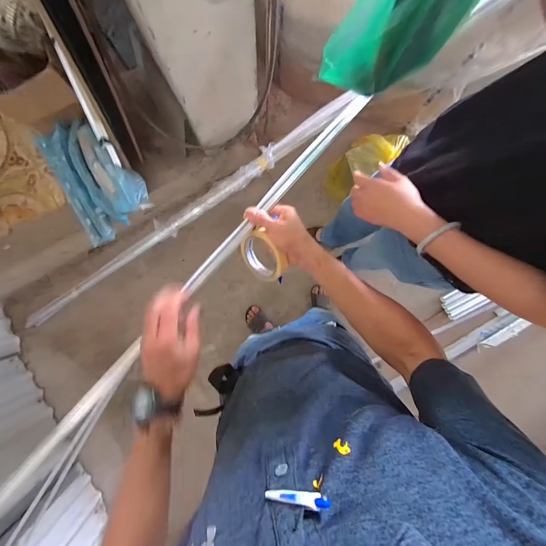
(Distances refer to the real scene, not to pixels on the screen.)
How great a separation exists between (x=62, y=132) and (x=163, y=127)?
37.4cm

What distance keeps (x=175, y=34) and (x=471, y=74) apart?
44.50 inches

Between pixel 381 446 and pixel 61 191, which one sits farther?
pixel 61 191

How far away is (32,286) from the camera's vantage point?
1311 millimetres

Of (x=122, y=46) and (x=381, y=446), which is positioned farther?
(x=122, y=46)

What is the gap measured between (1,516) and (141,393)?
1104mm

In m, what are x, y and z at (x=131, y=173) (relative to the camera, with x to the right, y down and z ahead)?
(-0.540, -0.382, 1.029)

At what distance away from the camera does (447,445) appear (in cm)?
23.6

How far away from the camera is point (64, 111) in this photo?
3.333 ft

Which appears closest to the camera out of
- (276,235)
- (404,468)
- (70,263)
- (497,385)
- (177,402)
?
(404,468)

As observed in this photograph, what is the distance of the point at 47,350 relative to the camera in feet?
4.457

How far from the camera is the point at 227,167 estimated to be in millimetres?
1264

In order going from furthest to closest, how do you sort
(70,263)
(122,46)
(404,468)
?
(70,263)
(122,46)
(404,468)

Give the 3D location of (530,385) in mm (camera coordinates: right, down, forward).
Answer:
(1365, 598, 1427)

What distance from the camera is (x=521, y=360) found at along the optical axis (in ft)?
4.660

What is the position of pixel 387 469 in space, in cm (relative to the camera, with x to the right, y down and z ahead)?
(9.5, 16.2, 22.1)

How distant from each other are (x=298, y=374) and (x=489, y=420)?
8.87 inches

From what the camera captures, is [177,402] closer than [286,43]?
Yes

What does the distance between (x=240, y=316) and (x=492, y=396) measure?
4.951 ft

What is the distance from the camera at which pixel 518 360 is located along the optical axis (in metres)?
1.426

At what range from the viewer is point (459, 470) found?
21.4 cm

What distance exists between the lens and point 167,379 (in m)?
0.348

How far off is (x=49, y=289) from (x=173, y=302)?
1.421 metres
